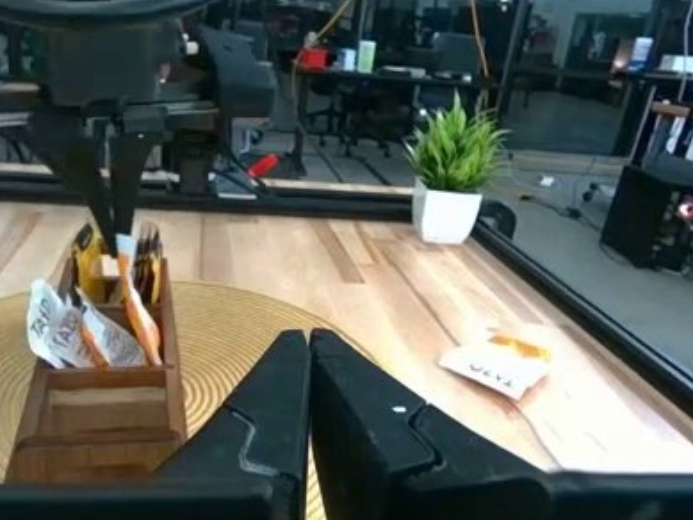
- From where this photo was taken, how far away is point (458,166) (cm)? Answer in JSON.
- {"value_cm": 68.4}
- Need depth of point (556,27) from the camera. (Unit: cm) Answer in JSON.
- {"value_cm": 452.2}
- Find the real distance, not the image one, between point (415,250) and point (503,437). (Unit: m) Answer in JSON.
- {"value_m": 0.343}
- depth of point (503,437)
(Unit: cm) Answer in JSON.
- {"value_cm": 38.8}
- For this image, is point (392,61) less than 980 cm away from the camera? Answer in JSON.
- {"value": true}
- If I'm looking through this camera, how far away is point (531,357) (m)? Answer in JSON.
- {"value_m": 0.489}
